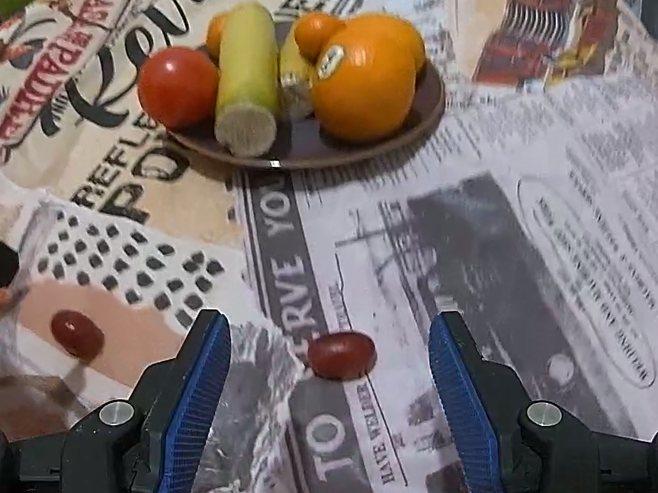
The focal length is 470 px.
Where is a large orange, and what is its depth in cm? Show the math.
Location: (364, 86)
Opposite edges: (353, 141), (375, 31)
Span in the image = √((375 - 353)² + (141 - 31)²) = 112 px
Actual span ≈ 6.2 cm
Depth = focal length × actual span / span in the image = 470 × 6.2 / 112 = 26.0 cm
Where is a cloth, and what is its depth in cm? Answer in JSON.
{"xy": [569, 193], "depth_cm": 24.1}
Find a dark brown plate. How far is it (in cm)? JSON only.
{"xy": [417, 120], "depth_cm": 27.6}
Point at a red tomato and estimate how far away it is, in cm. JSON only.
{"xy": [178, 86], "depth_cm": 24.9}
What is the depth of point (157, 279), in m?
0.225
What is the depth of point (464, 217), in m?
0.240
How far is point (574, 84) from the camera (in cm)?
30.0
